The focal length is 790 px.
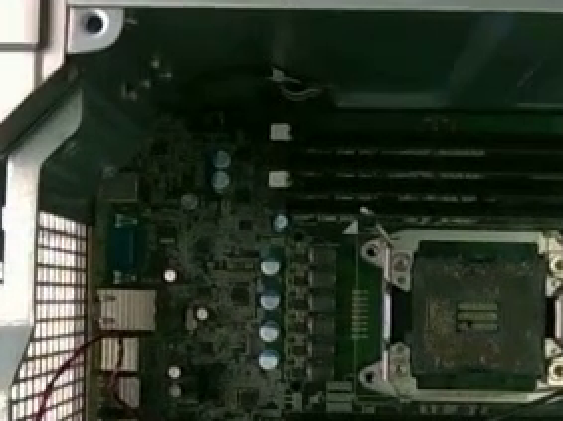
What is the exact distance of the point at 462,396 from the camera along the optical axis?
340mm

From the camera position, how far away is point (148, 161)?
1.175 ft

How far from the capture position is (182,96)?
336 millimetres

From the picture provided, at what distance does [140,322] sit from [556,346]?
0.587 feet

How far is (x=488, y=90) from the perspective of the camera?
0.315m

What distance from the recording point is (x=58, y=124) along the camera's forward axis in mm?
224

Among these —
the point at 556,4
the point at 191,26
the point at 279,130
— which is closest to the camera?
the point at 556,4

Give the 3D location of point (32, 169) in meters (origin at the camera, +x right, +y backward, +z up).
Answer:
(-0.069, -0.222, 0.011)

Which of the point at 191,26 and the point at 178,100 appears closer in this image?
the point at 191,26

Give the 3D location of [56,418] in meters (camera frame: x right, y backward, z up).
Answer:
(-0.081, -0.281, -0.075)

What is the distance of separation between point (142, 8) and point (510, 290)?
208mm

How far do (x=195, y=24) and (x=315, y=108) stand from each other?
5.02 inches

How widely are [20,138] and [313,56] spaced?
10.3 cm

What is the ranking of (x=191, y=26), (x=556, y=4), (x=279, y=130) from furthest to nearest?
(x=279, y=130)
(x=191, y=26)
(x=556, y=4)

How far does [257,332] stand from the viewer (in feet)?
1.137

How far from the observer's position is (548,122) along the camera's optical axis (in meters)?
0.351

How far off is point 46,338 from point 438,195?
0.177m

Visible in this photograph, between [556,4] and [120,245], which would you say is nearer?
[556,4]

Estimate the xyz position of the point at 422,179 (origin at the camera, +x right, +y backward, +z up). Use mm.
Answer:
(63, -350, 13)

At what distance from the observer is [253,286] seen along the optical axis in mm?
349

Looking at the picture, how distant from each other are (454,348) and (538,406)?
4.5 cm

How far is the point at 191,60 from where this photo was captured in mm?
286
